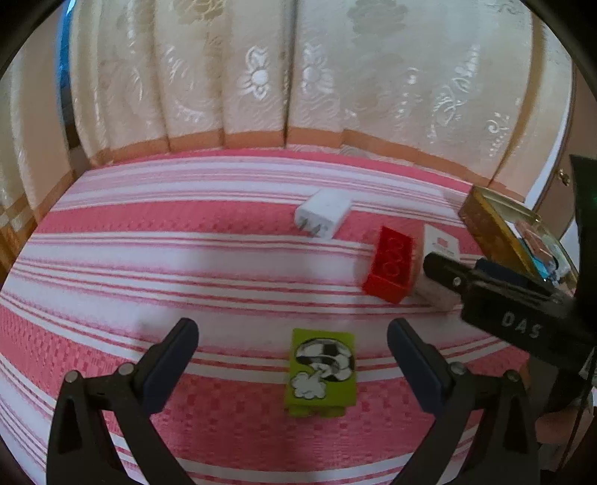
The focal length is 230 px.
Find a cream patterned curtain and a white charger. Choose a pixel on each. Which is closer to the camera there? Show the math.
Cream patterned curtain: pixel (261, 75), depth ≈ 23.7 cm
White charger: pixel (324, 217), depth ≈ 18.3 cm
Depths: 18.3 < 23.7
Closer: white charger
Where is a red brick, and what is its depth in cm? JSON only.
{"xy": [391, 265], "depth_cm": 15.5}
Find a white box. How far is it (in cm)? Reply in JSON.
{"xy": [440, 246], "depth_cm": 17.0}
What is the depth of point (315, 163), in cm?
30.9
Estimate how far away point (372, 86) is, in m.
0.27
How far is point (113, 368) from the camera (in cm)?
9.8
